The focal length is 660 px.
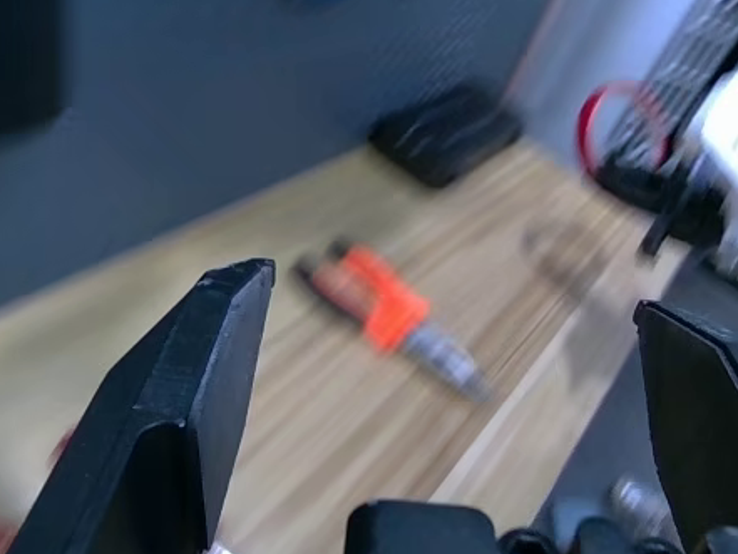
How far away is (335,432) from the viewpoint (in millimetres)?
370

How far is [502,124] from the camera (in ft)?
2.140

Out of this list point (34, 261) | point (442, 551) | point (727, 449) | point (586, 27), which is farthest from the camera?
point (586, 27)

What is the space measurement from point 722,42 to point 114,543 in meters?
1.041

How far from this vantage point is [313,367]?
0.401 m

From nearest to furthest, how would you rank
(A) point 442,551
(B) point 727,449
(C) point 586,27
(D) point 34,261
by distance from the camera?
(A) point 442,551
(B) point 727,449
(D) point 34,261
(C) point 586,27

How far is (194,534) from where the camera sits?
0.297 feet

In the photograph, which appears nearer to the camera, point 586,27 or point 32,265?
point 32,265

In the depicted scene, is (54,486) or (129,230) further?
(129,230)

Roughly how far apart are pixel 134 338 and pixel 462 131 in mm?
350

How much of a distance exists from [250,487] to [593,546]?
0.968 feet

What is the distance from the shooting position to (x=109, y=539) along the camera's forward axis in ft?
0.234

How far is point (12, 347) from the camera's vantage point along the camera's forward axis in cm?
36.5

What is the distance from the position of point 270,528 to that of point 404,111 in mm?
421

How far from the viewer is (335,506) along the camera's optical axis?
1.107 ft

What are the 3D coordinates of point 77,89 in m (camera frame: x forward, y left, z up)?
(0.317, 0.136, 0.088)

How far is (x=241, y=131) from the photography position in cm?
44.0

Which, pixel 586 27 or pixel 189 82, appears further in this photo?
pixel 586 27

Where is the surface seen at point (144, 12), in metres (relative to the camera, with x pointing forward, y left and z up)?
(0.323, 0.107, 0.127)

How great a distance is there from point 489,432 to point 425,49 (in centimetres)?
36.6

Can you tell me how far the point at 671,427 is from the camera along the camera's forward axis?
105 mm

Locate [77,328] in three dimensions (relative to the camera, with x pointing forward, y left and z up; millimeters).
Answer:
(383, 163, -29)

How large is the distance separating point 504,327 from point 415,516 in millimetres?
412
